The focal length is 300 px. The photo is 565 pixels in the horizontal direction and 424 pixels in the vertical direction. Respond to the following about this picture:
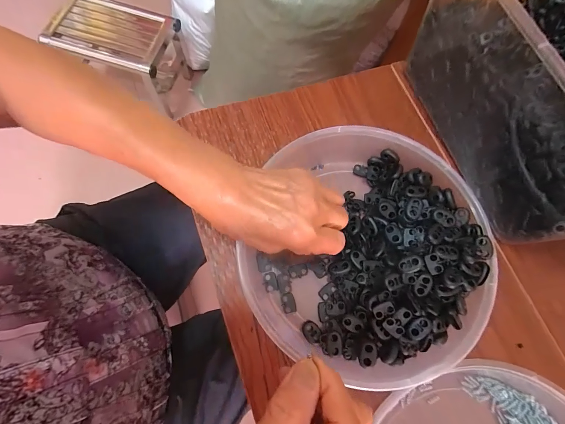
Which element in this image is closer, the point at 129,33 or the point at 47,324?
the point at 47,324

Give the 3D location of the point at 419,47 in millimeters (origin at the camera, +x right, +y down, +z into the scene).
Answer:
(163, -196, 352)

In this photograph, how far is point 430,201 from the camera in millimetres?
283

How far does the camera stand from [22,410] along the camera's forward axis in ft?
0.604

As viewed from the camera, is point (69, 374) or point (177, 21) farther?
point (177, 21)

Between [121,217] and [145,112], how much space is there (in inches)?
8.80

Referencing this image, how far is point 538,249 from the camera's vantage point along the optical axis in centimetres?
32.4

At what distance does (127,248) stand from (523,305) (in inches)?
18.17

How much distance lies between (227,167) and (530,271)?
1.121 feet

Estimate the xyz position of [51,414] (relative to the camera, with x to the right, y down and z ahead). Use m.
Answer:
(-0.154, 0.134, 0.196)

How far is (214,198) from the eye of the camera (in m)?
0.216

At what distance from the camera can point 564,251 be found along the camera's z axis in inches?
12.51

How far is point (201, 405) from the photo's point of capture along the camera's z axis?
326 mm

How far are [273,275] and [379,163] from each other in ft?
0.527

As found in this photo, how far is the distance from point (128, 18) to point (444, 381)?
1004 millimetres

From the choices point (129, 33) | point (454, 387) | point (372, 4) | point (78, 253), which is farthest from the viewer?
point (129, 33)

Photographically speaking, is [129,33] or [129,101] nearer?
[129,101]

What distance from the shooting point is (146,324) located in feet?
1.019

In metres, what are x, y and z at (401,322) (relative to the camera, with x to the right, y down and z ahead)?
(0.099, 0.093, 0.247)

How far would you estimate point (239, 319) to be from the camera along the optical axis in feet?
0.894

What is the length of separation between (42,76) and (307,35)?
42.0 centimetres

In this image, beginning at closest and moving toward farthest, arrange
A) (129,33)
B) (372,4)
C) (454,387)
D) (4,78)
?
(4,78), (454,387), (372,4), (129,33)

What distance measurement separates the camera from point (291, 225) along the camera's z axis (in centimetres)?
20.4
